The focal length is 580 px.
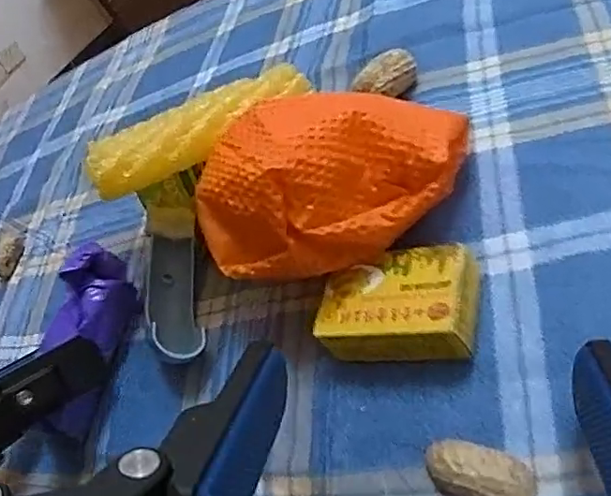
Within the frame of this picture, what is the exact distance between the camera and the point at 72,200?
0.30 meters

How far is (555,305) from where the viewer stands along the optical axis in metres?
0.14

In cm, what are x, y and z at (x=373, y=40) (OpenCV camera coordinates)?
(2.8, -9.3, 24.6)

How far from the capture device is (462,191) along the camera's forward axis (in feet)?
0.58

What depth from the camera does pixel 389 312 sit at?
14.6 centimetres

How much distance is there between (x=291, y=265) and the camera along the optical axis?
0.15 meters

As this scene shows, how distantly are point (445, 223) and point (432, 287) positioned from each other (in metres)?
0.04

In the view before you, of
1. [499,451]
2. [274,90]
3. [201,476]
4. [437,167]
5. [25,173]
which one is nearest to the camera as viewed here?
[201,476]

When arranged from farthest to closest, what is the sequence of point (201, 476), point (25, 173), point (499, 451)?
point (25, 173)
point (499, 451)
point (201, 476)

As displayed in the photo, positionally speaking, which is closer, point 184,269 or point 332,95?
point 332,95

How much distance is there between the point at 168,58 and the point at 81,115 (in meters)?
0.07

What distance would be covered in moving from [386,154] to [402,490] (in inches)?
3.45

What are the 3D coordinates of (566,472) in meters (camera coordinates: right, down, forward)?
(0.058, 0.054, 0.117)

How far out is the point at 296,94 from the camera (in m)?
0.18

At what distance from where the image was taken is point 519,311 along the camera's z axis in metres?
0.15

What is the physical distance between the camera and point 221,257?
16.1 centimetres

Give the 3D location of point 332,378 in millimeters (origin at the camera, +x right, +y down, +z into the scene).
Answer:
(7, 38, 164)

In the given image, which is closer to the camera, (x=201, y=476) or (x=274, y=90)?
(x=201, y=476)

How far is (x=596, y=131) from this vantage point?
0.536 ft

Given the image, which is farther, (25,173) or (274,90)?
(25,173)

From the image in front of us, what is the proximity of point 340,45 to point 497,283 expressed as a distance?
0.495 ft

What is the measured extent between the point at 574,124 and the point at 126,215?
0.20 metres

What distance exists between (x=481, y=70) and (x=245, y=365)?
5.91 inches
